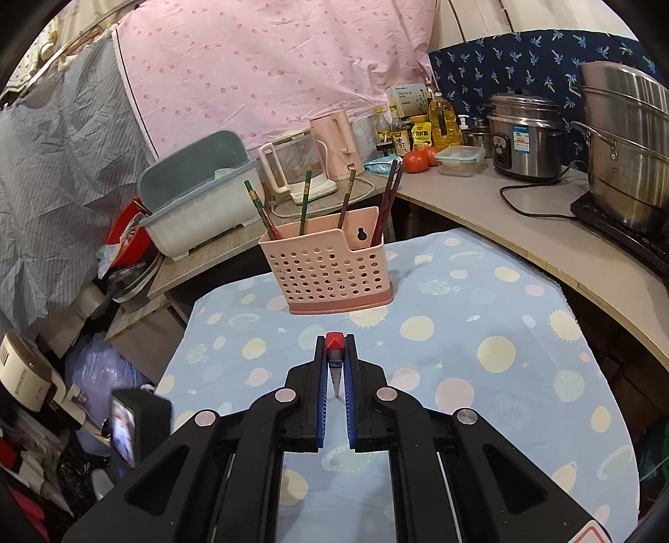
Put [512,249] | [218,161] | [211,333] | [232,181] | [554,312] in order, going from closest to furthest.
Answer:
[554,312], [512,249], [211,333], [232,181], [218,161]

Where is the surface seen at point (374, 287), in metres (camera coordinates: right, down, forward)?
(0.060, 0.010, 0.407)

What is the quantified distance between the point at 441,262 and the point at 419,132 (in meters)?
0.71

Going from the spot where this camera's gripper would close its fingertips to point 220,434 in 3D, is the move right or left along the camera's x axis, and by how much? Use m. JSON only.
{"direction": "left", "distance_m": 0.036}

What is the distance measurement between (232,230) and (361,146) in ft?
2.15

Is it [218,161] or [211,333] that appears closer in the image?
[211,333]

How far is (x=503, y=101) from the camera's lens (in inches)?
18.65

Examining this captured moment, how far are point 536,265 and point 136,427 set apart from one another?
1.912 ft

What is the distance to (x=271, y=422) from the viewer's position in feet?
0.21

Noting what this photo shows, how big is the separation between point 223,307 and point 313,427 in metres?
0.54

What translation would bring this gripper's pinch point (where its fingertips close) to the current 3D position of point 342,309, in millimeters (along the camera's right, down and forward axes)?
(8, 11, 302)

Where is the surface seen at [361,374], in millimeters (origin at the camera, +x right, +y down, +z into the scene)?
(9, 35, 93)

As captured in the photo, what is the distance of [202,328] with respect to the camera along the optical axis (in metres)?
0.50

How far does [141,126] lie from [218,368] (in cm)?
91.6

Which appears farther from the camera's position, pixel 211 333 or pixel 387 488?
pixel 211 333

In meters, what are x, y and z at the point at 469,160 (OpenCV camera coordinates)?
(0.397, -0.360, 0.641)

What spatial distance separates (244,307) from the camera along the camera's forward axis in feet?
1.71

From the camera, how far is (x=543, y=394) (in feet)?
0.68

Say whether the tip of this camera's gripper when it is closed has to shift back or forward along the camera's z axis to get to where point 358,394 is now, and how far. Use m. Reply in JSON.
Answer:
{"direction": "back", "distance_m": 0.047}

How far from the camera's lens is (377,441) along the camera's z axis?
66 millimetres

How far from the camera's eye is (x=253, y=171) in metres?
0.68

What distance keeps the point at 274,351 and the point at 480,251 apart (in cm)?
42.5

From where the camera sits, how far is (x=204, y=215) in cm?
66.6

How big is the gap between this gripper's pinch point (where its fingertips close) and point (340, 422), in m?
0.19

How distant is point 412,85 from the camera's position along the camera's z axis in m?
0.94

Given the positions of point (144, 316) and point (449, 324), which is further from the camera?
point (144, 316)

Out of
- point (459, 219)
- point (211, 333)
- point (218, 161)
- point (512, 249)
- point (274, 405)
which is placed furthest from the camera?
point (218, 161)
